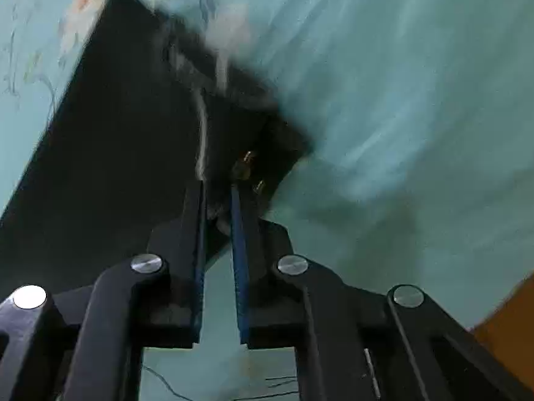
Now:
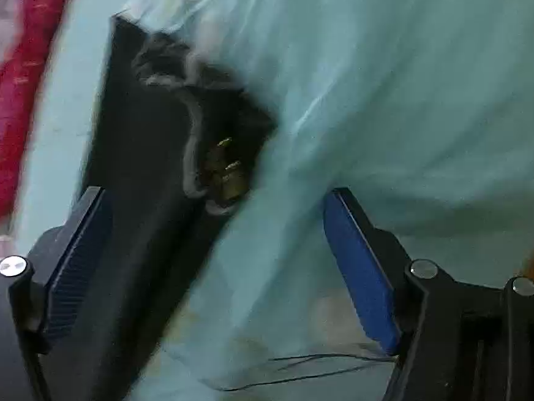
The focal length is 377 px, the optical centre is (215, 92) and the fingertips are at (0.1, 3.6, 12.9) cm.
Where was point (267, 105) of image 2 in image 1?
[307, 123]
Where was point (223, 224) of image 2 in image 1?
[228, 239]
